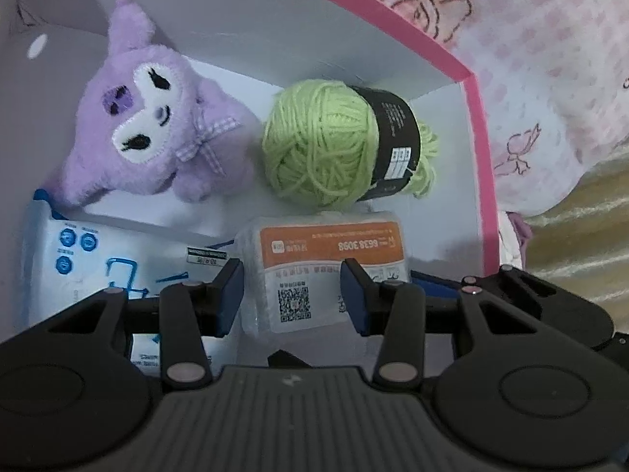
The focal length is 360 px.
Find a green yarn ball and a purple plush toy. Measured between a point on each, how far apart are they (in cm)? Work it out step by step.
Green yarn ball: at (319, 143), depth ~ 18.4 cm
Purple plush toy: at (152, 121), depth ~ 16.0 cm
Gap in the image plane ~ 8.0 cm
Depth gap = 18.4 - 16.0 = 2.4 cm
Distance = sqrt(gap in the image plane**2 + depth gap**2) = sqrt(8.0**2 + 2.4**2) = 8.4 cm
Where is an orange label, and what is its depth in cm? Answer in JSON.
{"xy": [373, 243], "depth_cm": 17.8}
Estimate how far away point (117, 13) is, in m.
0.150
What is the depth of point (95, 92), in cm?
15.1
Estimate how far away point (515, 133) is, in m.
0.301
